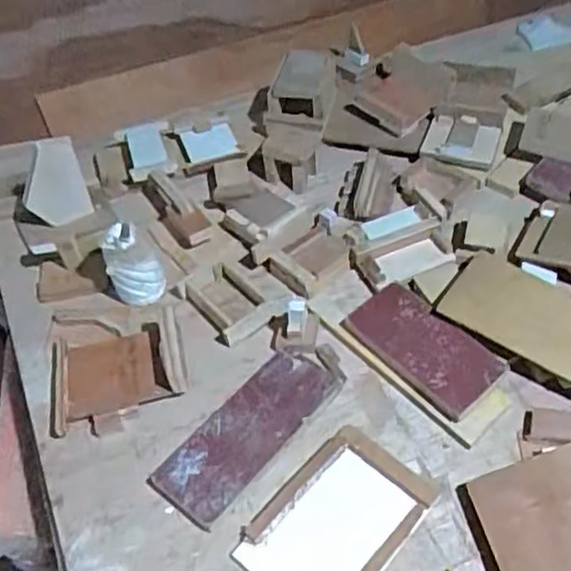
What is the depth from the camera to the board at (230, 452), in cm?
76.3
